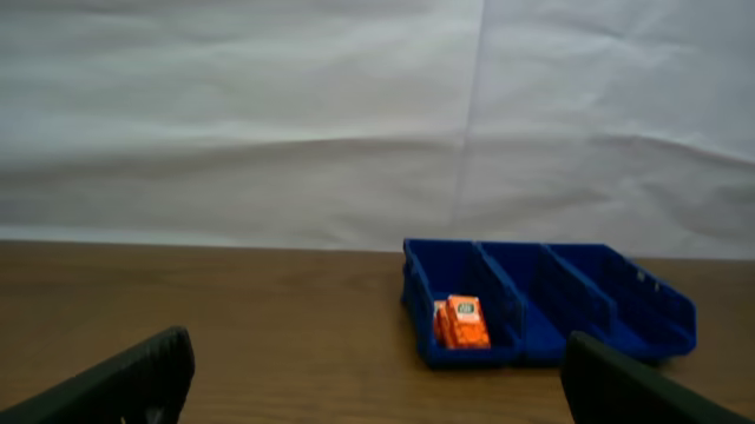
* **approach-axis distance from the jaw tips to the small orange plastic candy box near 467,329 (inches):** 10
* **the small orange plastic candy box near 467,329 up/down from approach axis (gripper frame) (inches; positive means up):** -9
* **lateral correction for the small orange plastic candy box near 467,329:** right
